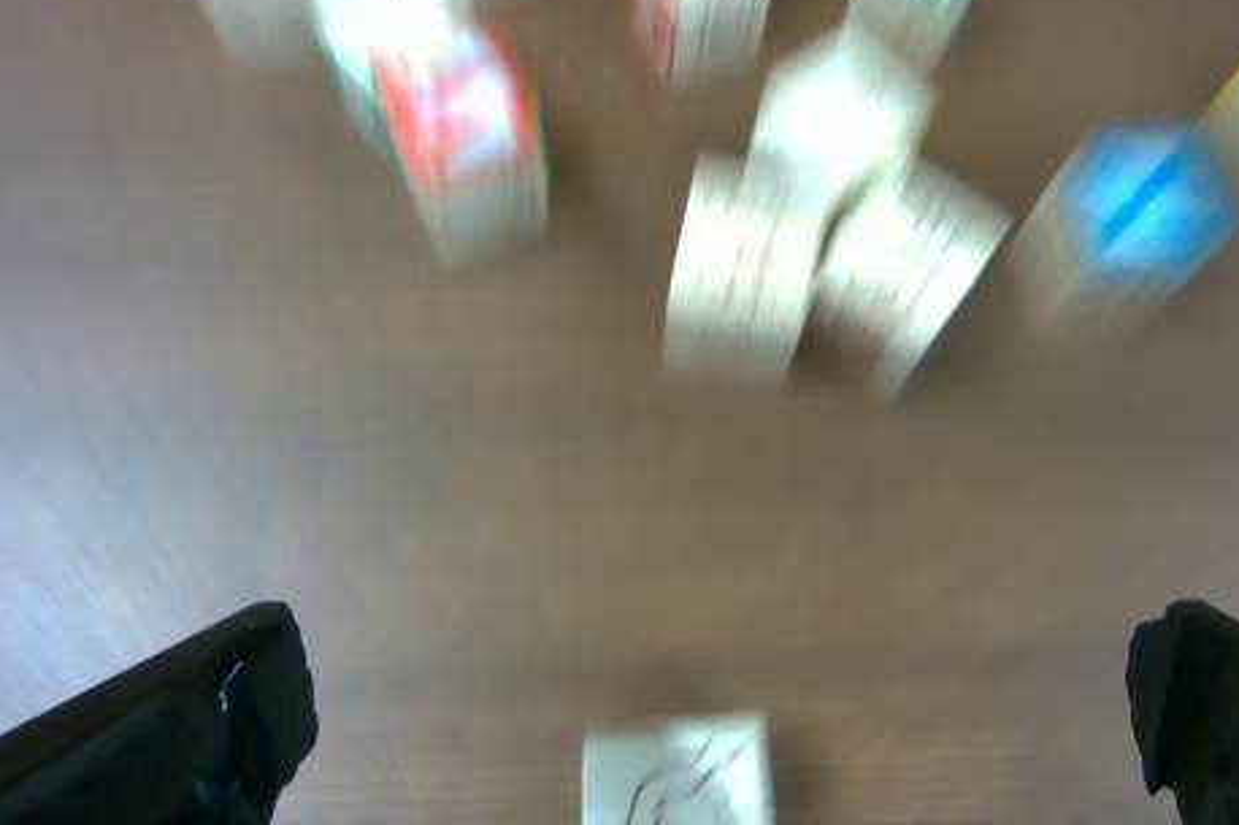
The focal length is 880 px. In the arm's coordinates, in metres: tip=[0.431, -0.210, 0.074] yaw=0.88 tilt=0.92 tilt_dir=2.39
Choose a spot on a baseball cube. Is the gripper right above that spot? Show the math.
Baseball cube: pixel (453, 93)
Where the gripper would land: (691, 707)
Offset right in the picture ~ -0.059 m
Offset up in the picture ~ 0.126 m
Picture right, in the arm's axes = (cos(yaw), sin(yaw)) = (cos(0.88), sin(0.88)) = (0.637, 0.771)
Picture up, in the arm's axes = (-sin(yaw), cos(yaw)) = (-0.771, 0.637)
Move = offset right * picture right + offset up * picture up = -0.059 * (0.637, 0.771) + 0.126 * (-0.771, 0.637) = (-0.135, 0.035) m
New position = tip + move = (0.431, -0.210) + (-0.135, 0.035) = (0.296, -0.175) m
Length of the move = sqrt((-0.135)**2 + 0.035**2) = 0.139 m
Lined up (within 0.02 m)? 0.139 >= 0.02, so no
